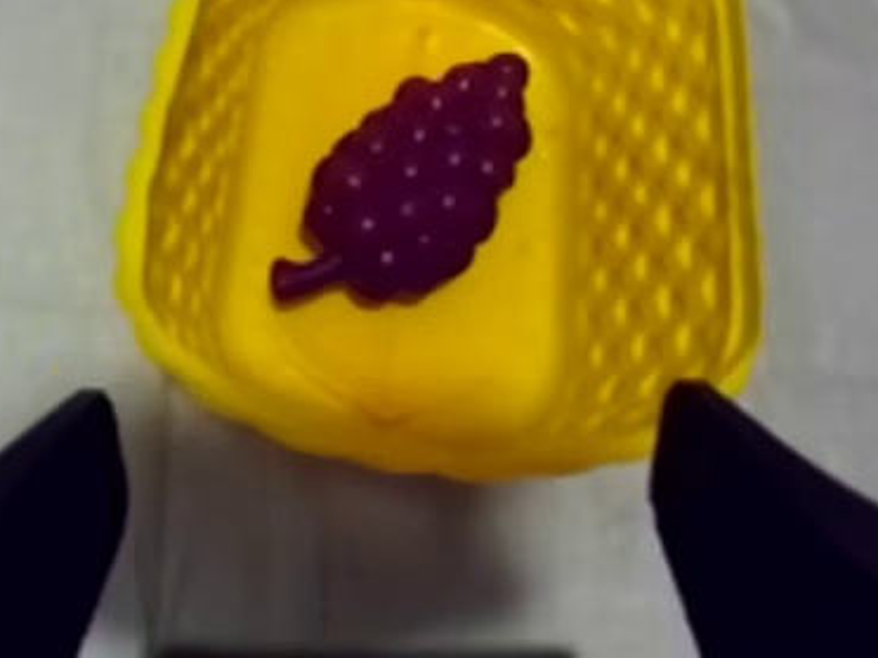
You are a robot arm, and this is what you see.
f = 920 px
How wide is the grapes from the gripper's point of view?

63 millimeters

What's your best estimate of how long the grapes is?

94 millimeters

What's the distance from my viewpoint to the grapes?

313 millimeters

